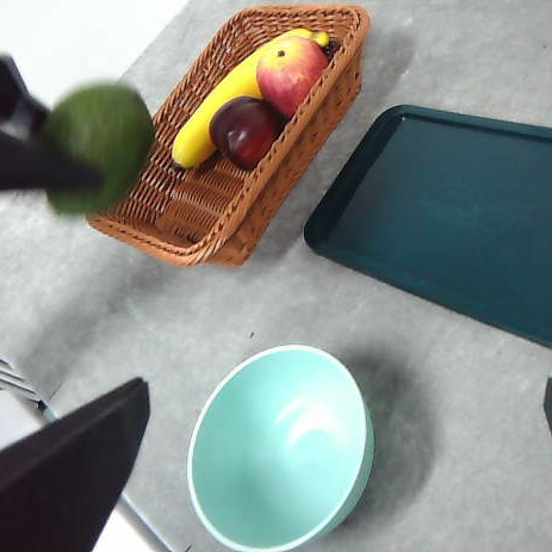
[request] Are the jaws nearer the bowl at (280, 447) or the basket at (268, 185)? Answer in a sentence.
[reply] Between the basket and the bowl, the end-of-arm tool is nearest to the bowl.
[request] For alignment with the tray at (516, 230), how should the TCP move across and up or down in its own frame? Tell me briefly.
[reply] Shift 4.7 inches right and 1.7 inches down.
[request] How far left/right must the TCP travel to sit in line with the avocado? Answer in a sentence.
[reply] The side-to-side move that centers the gripper on the avocado is 5.0 inches left.
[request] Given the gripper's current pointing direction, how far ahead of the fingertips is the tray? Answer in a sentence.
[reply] Only counting the approach direction, the tray is forward of the fingertip plane by 10.3 inches.
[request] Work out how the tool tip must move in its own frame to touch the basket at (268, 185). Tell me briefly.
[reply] You'd move 2.6 inches left, 1.2 inches down and 13.7 inches forward.
